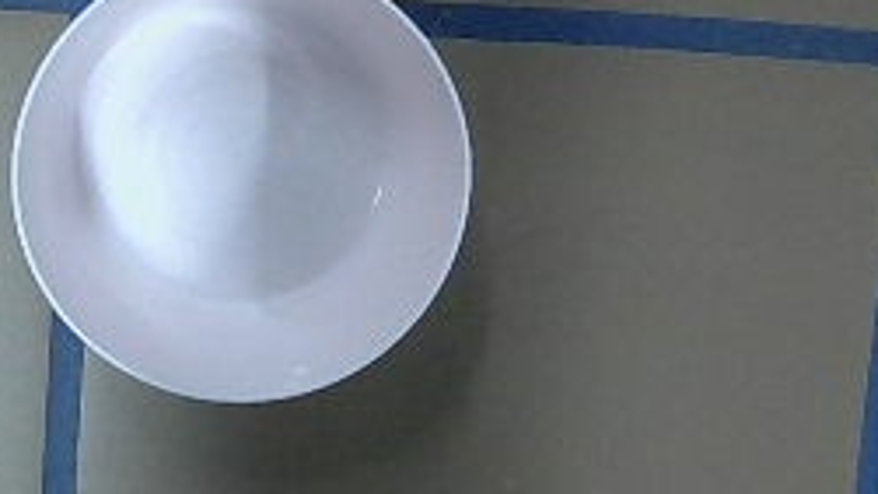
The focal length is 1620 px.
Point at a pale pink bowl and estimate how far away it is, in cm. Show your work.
Pixel: (243, 173)
Opposite edges: (12, 176), (473, 176)
Apparent span = 473 - 12 = 461 px
Real span ≈ 12.1 cm
Depth = focal length · real span / apparent span = 1620 · 12.1 / 461 = 42.5 cm
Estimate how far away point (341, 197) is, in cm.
46.2
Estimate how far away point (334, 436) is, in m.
0.477
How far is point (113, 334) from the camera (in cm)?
43.5
